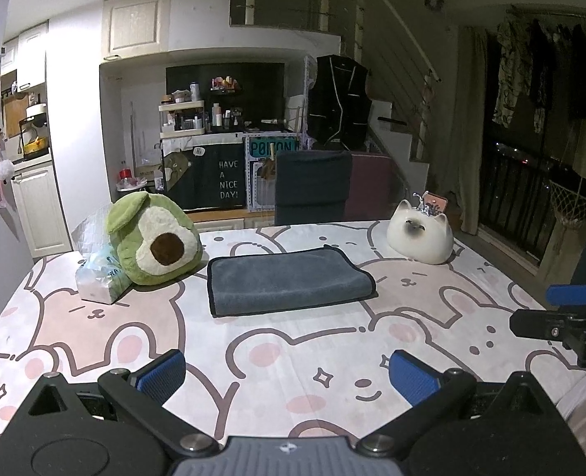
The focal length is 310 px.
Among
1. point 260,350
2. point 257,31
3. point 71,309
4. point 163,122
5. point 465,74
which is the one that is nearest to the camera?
point 260,350

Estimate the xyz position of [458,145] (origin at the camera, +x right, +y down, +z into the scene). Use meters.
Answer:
(1.716, -1.023, 2.808)

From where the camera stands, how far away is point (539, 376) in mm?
351

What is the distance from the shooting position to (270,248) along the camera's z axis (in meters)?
0.706

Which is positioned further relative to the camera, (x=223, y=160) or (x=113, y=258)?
(x=223, y=160)

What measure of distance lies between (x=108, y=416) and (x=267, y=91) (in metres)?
2.577

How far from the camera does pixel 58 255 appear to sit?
25.40 inches

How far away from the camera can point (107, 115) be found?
1794 mm

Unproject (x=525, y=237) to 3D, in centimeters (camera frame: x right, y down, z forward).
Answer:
(216.8, -8.7, 230.0)

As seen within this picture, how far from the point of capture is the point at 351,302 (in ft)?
1.749

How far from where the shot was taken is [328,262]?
0.641 m

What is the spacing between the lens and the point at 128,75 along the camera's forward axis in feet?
6.418

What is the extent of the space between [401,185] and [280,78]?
4.405 ft

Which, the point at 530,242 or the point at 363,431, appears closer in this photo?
the point at 363,431

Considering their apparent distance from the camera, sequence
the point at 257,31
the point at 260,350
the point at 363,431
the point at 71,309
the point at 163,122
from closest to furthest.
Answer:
the point at 363,431
the point at 260,350
the point at 71,309
the point at 257,31
the point at 163,122

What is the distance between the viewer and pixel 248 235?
0.763m

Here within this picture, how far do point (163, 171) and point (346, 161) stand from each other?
53.07 inches

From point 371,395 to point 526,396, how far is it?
1.059ft

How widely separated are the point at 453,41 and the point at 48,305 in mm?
3641

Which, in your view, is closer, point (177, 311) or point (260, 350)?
point (260, 350)

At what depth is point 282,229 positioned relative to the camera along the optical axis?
0.806 meters

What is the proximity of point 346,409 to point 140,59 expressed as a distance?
7.527 feet

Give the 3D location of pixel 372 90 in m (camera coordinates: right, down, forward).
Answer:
(0.600, -1.146, 2.129)
